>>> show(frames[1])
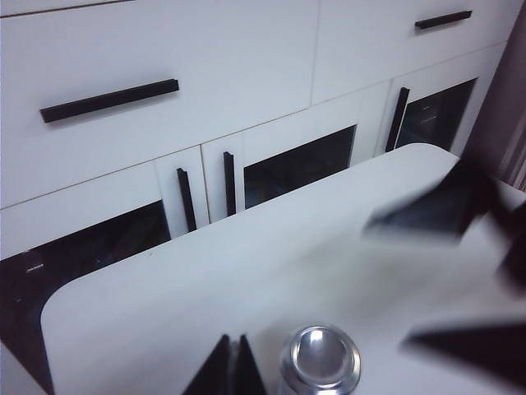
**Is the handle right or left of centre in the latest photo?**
left

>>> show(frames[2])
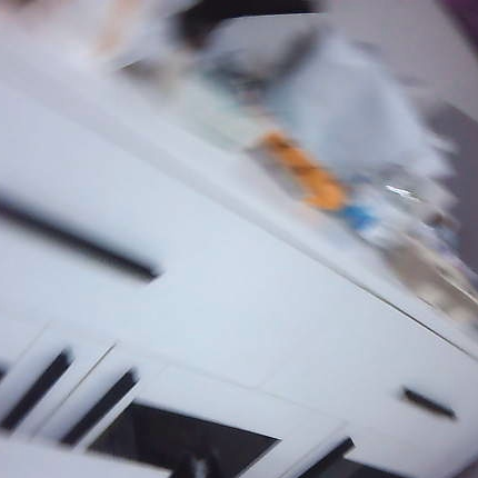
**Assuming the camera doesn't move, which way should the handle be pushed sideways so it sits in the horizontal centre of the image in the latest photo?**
right

